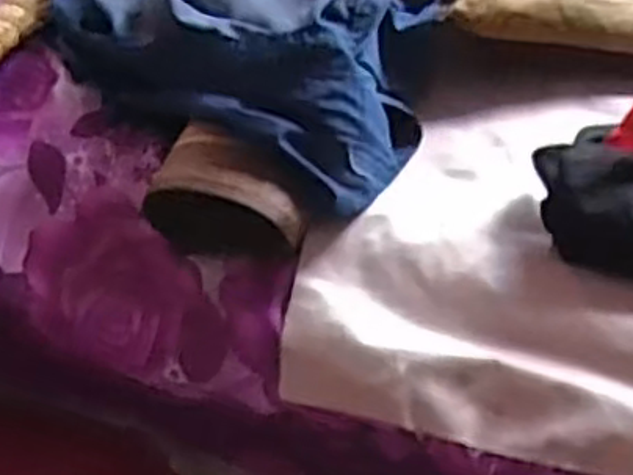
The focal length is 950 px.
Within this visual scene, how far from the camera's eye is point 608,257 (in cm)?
73.8

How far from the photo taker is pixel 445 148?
85.5 centimetres

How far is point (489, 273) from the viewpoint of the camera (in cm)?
75.4

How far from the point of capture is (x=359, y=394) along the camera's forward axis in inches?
28.26

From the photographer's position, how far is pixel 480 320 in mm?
729

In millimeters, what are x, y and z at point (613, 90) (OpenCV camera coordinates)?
(273, -136, 899)

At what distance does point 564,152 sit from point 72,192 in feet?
1.398

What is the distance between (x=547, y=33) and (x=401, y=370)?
36.2cm

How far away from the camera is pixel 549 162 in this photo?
0.773m

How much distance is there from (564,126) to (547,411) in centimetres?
28.7

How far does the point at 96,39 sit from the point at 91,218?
17.1cm

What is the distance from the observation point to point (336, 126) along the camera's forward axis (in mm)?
777

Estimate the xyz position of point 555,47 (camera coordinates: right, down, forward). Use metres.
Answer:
(0.217, -0.173, 0.887)

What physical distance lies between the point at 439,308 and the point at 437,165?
0.155 metres

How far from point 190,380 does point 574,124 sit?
40.8 cm

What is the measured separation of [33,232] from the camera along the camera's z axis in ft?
2.732

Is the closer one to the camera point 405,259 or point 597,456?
point 597,456

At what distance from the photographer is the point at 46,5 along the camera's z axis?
38.72 inches

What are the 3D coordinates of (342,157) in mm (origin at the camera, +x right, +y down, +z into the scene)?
(21, -67, 804)
